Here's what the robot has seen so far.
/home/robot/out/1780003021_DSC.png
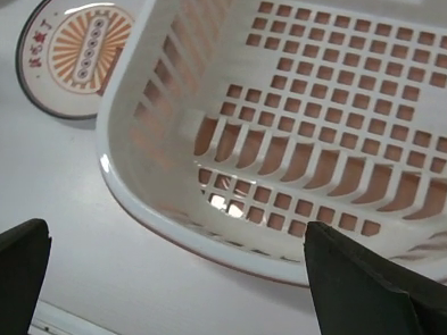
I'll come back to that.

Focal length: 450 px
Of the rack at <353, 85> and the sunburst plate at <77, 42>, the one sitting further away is the sunburst plate.
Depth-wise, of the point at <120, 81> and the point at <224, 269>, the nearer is the point at <120, 81>.
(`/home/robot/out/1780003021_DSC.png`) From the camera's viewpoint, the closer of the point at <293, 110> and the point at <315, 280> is the point at <315, 280>.
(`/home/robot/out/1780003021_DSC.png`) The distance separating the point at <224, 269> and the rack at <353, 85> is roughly 23.1 cm.
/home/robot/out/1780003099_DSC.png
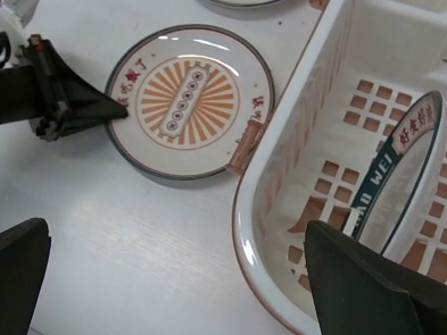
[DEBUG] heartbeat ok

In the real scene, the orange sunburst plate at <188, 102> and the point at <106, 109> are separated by 9.7 cm, point to point.
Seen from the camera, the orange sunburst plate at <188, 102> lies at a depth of 53.1 cm.
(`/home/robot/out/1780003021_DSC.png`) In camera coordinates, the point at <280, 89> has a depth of 49.3 cm.
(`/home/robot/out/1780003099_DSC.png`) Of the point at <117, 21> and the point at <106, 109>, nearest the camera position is the point at <106, 109>.
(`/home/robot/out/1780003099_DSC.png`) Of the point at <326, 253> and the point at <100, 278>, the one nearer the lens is the point at <326, 253>.
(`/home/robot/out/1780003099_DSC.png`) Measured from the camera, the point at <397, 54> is 48.0 cm away.
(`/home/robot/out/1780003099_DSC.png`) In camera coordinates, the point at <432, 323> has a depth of 7.3 cm.
